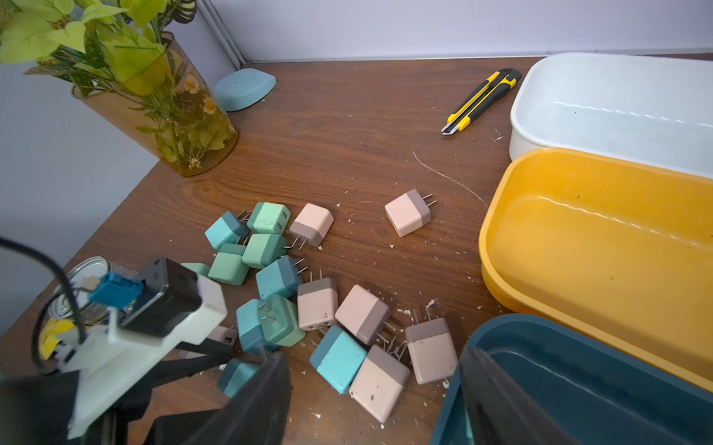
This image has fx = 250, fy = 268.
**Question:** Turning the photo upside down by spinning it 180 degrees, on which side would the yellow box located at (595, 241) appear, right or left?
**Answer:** left

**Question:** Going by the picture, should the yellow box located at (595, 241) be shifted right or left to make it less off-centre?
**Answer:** left

